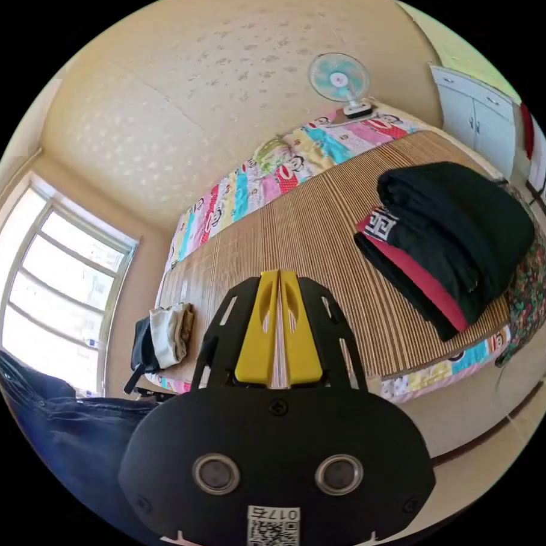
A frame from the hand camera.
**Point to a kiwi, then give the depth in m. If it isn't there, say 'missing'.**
missing

**what is distance of the mat located at [302, 242] to the camera
Round it. If it isn't there, say 'missing'.**
0.65m.

